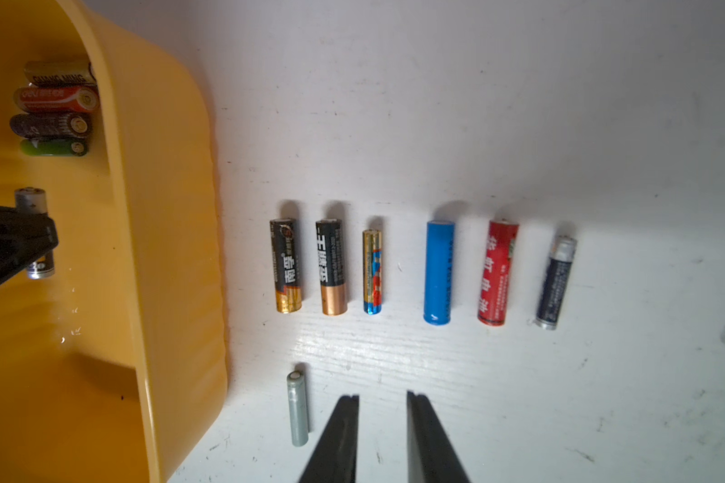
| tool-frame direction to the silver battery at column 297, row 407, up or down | Down. |
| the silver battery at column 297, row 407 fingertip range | 11.1 cm. |
